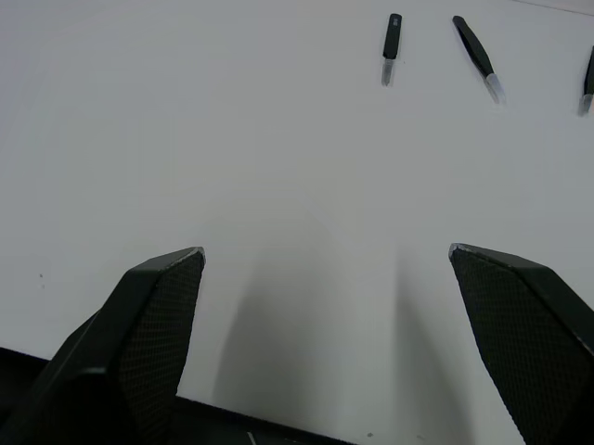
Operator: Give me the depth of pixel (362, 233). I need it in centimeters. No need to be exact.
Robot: Approximately 15 cm.
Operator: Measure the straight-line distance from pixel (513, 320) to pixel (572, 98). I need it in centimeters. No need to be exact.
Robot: Approximately 21 cm.
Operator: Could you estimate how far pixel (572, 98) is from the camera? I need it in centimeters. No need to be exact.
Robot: Approximately 21 cm.
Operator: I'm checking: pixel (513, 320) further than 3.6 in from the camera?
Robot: No.
